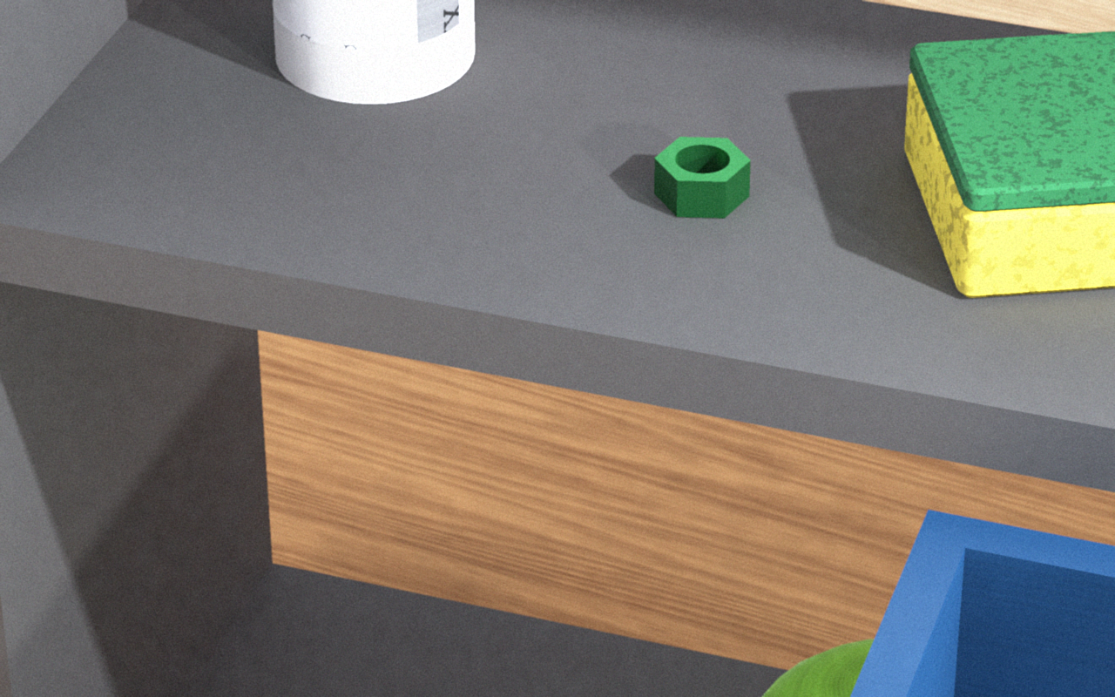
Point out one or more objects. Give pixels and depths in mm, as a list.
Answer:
- nut [702, 177]: 823 mm

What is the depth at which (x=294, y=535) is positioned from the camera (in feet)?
3.685

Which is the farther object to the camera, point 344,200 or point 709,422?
point 709,422

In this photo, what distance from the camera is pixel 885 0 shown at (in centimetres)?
301.0

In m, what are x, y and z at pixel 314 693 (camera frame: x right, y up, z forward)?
(-0.070, -0.100, 1.035)

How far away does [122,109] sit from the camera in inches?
34.22

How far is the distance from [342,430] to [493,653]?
0.473 feet

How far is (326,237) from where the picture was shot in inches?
32.36

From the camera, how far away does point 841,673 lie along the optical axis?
0.923m

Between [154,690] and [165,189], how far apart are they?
217mm

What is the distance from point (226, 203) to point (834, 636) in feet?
1.043

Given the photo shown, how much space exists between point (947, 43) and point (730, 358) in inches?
4.13

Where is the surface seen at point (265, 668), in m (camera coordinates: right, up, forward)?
(-0.085, -0.093, 1.044)

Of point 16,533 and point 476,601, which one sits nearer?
point 16,533

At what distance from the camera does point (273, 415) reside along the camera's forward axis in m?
1.176

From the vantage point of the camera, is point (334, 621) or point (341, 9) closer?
point (341, 9)

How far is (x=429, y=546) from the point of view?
111.8cm

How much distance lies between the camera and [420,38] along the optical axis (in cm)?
86.4
